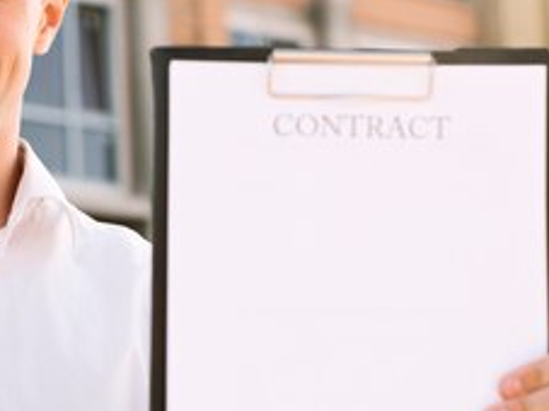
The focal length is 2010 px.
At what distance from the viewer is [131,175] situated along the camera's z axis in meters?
23.8

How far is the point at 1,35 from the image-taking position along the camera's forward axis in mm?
2626

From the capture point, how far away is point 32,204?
2772mm

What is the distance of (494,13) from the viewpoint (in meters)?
29.0

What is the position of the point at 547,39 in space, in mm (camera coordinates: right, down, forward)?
(3913, -2377, 29594)

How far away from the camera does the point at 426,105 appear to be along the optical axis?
2334 millimetres

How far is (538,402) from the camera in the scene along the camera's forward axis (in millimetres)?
2223

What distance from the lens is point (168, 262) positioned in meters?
2.27

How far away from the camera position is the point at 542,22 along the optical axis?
96.2 ft

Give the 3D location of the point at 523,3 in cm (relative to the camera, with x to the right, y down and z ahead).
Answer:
(350, -285, 2906)

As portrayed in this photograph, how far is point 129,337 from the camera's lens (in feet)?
9.05
